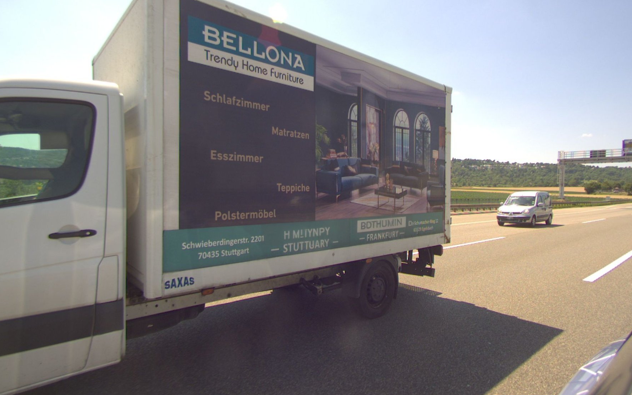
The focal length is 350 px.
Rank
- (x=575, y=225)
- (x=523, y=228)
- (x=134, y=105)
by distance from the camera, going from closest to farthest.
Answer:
1. (x=134, y=105)
2. (x=523, y=228)
3. (x=575, y=225)

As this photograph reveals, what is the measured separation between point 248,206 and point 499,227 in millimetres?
15954

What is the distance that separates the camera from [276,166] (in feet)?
10.4

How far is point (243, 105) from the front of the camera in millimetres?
2934

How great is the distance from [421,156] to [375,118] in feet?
3.34

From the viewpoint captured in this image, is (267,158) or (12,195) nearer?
(12,195)

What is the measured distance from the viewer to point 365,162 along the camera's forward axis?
3991 millimetres

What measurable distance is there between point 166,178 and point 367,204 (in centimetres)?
214

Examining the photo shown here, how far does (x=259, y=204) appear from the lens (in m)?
3.06

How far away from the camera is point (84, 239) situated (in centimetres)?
231

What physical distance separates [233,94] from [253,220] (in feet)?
3.29

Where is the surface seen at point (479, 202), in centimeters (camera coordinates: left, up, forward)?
(-1363, -37, 2991)

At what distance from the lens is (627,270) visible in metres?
7.30

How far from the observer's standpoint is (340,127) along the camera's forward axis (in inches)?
145

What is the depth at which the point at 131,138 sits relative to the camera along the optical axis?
8.50 feet

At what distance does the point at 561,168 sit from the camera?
174ft

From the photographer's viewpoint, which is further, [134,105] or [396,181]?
[396,181]

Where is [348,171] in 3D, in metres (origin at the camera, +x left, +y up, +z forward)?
(-0.35, 0.27, 3.78)

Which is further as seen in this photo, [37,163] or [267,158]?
[37,163]

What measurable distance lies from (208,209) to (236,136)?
2.03 ft

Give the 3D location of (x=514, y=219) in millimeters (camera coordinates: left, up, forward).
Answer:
(-9758, -1026, 17703)

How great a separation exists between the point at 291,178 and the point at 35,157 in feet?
7.98

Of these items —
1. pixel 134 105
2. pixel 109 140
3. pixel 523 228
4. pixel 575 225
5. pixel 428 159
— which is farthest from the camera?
pixel 575 225
